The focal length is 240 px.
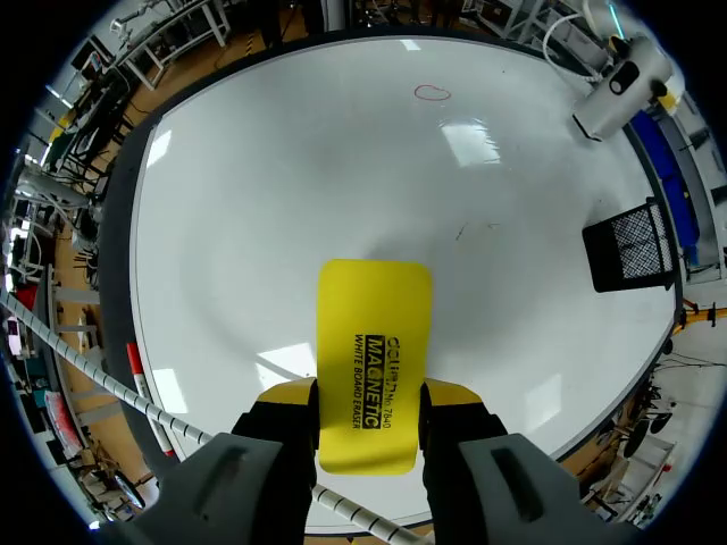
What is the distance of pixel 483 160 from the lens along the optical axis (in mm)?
183

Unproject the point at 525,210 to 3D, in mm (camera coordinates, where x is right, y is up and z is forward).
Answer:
(141, 61, 178)

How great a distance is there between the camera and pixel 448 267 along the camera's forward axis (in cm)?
17.2

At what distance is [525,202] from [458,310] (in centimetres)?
12.2

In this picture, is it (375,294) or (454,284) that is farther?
(454,284)

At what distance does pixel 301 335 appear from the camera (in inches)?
6.57

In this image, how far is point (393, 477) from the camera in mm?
151

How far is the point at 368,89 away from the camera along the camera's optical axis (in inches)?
7.66

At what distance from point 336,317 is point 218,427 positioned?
186 mm

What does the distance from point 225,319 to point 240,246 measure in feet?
0.20

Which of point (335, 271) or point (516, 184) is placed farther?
point (516, 184)

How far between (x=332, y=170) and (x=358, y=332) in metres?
0.14

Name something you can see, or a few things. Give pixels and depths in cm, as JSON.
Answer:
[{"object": "eraser", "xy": [373, 365], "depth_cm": 9.1}]

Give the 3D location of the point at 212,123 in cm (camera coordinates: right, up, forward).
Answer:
(-18.6, 18.5, 19.4)

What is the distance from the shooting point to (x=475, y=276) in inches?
6.74

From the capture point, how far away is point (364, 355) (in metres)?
0.09

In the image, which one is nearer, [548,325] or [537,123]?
[548,325]

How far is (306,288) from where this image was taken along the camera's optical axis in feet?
0.56
